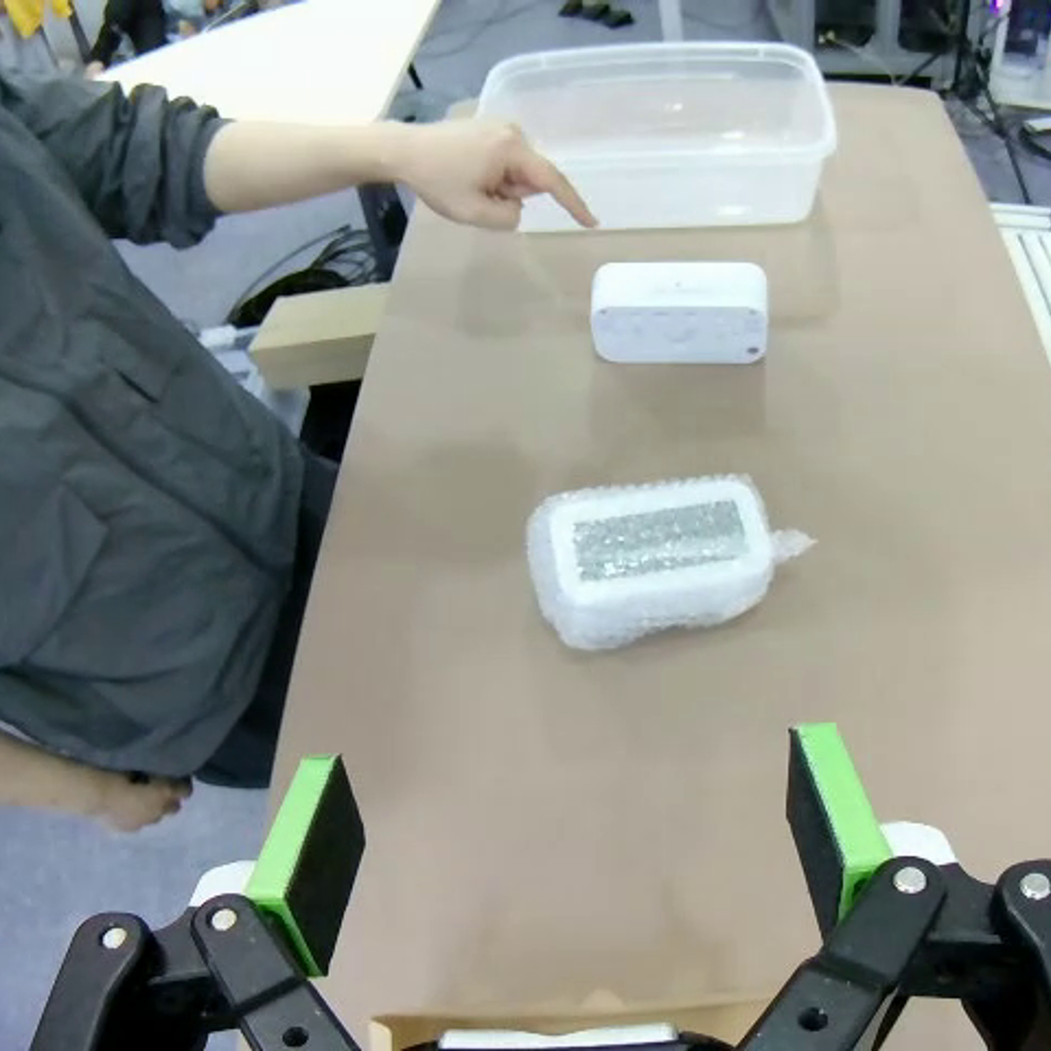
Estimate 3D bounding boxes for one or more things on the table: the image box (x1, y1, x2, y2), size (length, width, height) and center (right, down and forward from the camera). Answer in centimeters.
1. bubble wrapped package: [528, 475, 815, 650]; [16.8, 9.1, 7.2]; [9.2, 2.6, 50.5] cm
2. white power strip box: [591, 263, 769, 363]; [13.5, 4.9, 7.3]; [12.0, -16.0, 60.4] cm

